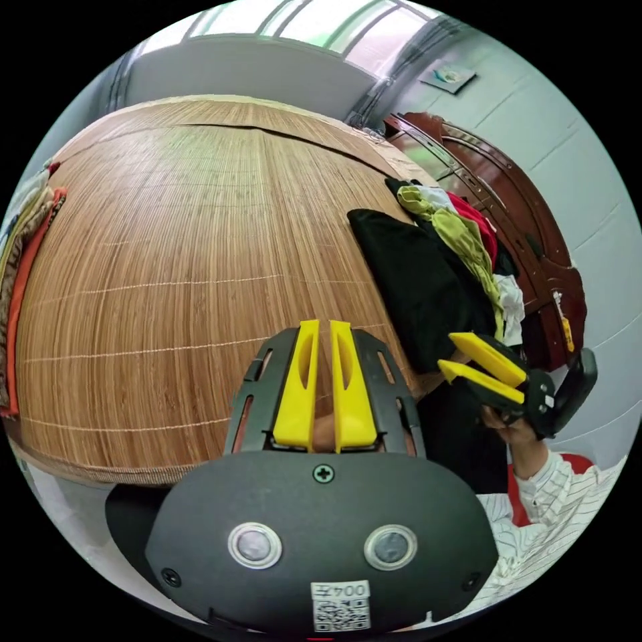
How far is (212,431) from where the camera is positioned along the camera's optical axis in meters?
0.142

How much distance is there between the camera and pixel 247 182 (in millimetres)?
278

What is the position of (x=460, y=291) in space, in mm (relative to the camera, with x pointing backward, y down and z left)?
(-387, -87, -333)

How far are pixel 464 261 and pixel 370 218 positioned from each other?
1.377 feet

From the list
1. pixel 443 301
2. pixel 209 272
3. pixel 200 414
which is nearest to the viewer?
pixel 200 414

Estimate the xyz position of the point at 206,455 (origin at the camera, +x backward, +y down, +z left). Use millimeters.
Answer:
(-130, 118, 108)

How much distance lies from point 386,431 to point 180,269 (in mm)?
247

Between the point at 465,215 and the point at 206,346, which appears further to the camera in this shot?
the point at 465,215

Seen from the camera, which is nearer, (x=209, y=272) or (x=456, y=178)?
(x=209, y=272)

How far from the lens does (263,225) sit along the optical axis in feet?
0.835

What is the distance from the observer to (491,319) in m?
0.504

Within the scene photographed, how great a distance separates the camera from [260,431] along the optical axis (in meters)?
0.062

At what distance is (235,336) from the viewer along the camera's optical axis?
185 mm

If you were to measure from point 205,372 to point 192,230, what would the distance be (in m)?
0.191

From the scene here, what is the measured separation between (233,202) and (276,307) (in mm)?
202

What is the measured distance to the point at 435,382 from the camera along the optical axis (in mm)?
305

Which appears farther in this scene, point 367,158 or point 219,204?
point 367,158

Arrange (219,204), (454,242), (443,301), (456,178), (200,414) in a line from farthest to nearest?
(456,178), (454,242), (443,301), (219,204), (200,414)

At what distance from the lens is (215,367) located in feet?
0.542

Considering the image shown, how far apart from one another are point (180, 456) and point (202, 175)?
43.0cm

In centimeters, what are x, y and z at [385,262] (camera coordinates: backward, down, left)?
(-32.0, -11.7, -11.1)

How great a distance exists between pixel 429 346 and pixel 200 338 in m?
0.310

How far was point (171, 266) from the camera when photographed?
17.3cm
